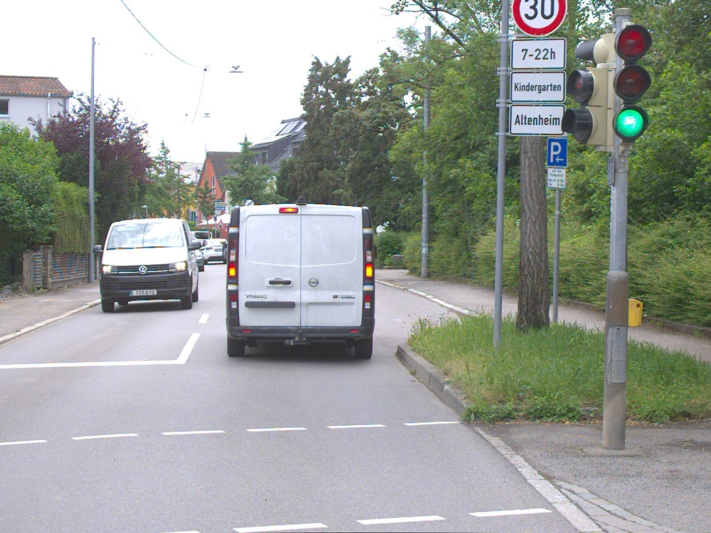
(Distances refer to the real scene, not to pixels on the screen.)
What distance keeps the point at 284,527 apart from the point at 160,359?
1128 cm

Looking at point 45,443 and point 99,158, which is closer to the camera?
point 45,443

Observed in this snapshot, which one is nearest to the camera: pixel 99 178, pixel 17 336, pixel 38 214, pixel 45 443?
pixel 45 443

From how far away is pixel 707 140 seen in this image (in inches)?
1080

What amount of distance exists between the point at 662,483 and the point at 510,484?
100 centimetres

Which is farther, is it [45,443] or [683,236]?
[683,236]

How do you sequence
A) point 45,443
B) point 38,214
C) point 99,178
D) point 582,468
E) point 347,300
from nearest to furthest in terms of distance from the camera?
1. point 582,468
2. point 45,443
3. point 347,300
4. point 38,214
5. point 99,178

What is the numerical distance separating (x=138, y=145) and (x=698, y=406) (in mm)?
45136

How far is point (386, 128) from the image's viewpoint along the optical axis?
75.8 meters

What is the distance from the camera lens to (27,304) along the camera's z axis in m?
33.8

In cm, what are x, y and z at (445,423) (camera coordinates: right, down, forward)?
(78, 135, 1316)

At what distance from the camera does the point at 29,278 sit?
127ft

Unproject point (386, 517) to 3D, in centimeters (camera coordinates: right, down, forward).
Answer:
(17, 140, 857)

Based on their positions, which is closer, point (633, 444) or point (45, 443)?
point (633, 444)

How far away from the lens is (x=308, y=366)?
734 inches

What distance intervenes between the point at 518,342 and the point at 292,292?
2.95 m

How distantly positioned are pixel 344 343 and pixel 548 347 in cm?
308

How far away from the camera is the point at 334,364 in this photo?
1888 centimetres

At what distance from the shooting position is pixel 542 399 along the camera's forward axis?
1311cm

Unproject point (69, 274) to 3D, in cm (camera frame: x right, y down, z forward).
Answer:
(-817, 23, 4350)

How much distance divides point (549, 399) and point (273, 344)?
19.3 feet

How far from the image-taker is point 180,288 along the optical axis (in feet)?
104

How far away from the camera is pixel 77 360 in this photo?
1932 centimetres
